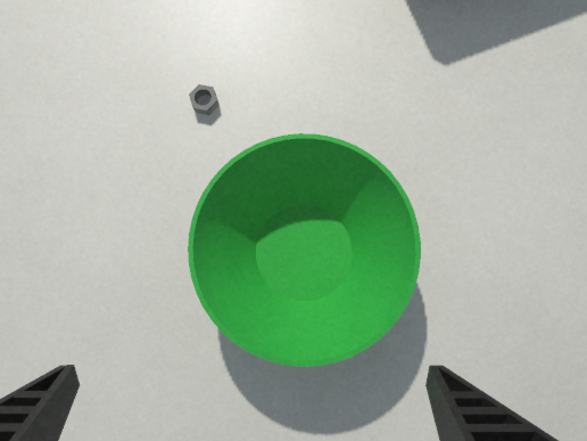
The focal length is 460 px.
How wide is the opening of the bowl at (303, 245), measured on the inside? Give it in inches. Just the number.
3.6

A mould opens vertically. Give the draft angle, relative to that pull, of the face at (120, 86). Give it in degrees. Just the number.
90

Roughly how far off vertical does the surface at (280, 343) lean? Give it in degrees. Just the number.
30

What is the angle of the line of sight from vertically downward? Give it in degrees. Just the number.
9

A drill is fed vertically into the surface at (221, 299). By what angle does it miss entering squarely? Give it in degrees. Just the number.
60

